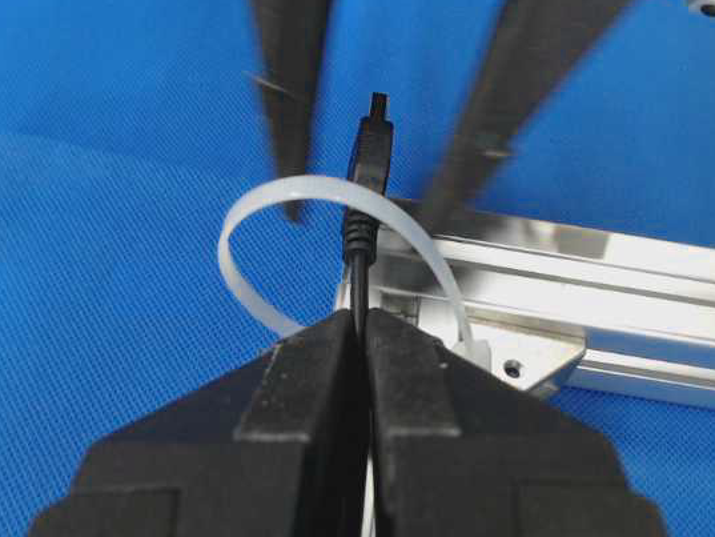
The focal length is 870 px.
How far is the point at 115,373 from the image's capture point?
0.205 meters

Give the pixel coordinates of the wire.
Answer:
[361, 277]

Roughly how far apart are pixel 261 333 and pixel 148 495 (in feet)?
0.442

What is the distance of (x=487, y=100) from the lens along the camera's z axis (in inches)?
5.12

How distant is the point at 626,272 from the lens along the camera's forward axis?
0.661 ft

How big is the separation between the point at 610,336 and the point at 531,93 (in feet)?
0.277

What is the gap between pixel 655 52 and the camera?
0.296m

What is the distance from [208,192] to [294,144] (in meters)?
0.094

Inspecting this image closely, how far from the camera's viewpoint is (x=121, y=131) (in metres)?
0.250

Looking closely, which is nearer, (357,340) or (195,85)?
(357,340)

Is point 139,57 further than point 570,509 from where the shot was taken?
Yes

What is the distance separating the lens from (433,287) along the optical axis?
194 mm

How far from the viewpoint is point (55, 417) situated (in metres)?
0.196

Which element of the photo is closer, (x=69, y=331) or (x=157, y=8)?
(x=69, y=331)

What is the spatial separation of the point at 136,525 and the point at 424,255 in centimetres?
7.7

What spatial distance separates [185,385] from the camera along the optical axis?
0.671 ft

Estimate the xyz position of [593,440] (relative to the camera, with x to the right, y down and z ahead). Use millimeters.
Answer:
(25, 18, 92)

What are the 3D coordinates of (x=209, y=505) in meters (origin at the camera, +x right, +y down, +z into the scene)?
(-0.014, 0.022, 0.079)
